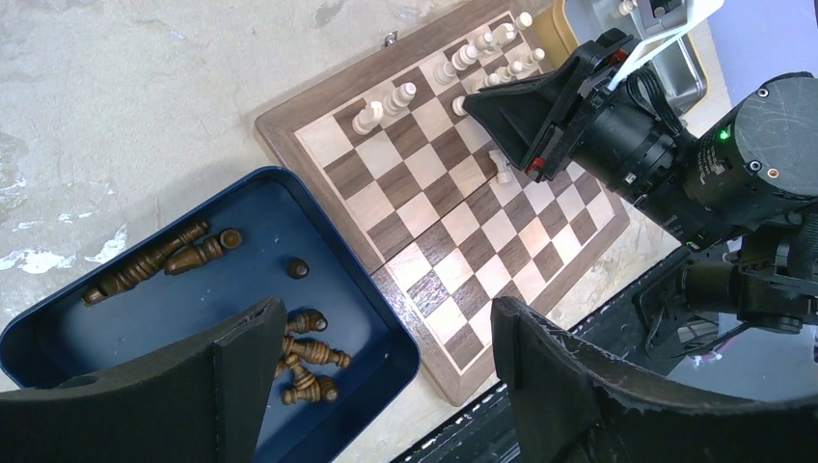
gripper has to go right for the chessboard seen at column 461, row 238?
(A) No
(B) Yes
(B) Yes
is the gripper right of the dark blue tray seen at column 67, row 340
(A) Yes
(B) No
(A) Yes
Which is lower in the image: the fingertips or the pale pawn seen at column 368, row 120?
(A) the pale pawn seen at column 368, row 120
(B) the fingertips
(B) the fingertips
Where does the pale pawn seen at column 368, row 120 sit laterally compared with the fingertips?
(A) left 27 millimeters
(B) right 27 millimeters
(A) left 27 millimeters
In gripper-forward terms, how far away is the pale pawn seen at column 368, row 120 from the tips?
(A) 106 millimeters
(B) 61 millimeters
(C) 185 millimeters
(C) 185 millimeters
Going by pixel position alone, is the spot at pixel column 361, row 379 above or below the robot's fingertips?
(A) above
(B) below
(B) below
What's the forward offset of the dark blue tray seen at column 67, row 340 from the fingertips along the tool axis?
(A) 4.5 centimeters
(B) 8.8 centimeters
(A) 4.5 centimeters
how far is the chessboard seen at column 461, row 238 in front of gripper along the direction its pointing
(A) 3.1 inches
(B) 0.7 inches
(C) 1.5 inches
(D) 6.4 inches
(D) 6.4 inches
